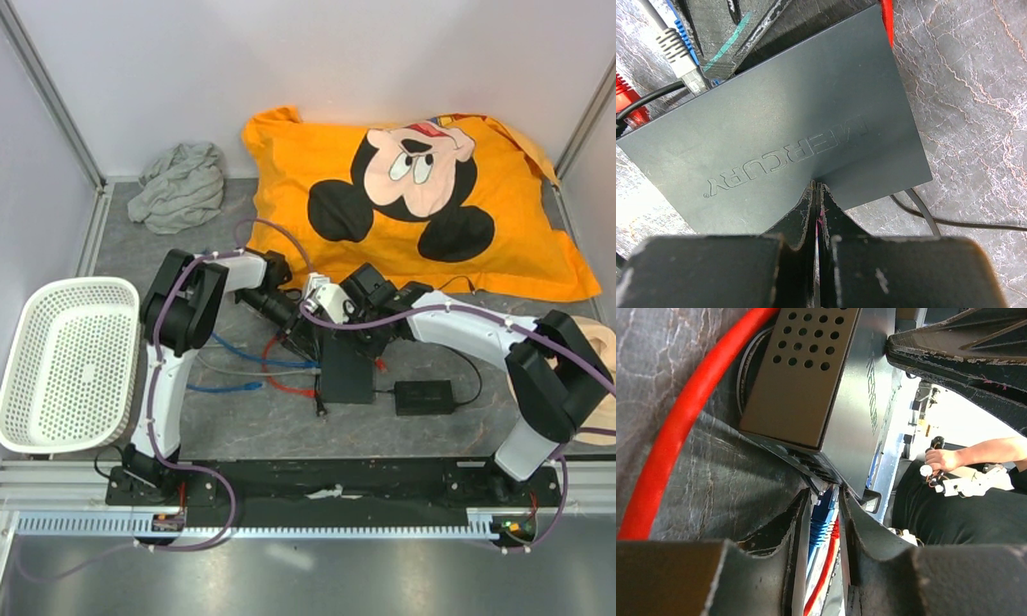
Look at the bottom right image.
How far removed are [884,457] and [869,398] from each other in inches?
14.67

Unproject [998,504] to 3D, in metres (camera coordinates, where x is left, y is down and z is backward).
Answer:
(-0.597, 0.144, -0.881)

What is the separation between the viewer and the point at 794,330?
0.284 feet

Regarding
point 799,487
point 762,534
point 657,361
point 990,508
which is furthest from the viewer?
point 990,508

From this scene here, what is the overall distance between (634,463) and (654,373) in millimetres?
22

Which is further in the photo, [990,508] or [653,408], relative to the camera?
[990,508]

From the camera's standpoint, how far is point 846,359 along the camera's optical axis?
83 mm

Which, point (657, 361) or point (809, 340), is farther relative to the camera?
point (809, 340)

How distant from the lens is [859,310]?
85 millimetres

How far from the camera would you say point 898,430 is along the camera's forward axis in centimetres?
64.4

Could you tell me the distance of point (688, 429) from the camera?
0.220ft

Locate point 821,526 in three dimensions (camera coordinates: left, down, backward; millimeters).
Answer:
(0, 35, -147)

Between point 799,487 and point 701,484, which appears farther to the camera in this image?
point 799,487

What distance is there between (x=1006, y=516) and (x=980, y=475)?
156mm

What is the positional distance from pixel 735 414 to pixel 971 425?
15.626 ft

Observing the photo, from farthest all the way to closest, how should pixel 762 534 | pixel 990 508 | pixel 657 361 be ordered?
pixel 990 508 → pixel 762 534 → pixel 657 361

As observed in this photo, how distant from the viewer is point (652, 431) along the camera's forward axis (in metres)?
0.07

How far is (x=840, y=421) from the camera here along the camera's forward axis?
0.09 meters

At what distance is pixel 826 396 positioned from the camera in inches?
3.18

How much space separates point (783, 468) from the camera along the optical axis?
5.35 inches

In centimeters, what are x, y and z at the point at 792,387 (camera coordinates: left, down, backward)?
(0.9, -2.3, -8.3)

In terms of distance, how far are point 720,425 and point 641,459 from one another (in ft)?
0.09

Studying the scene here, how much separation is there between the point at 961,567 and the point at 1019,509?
1.07 meters
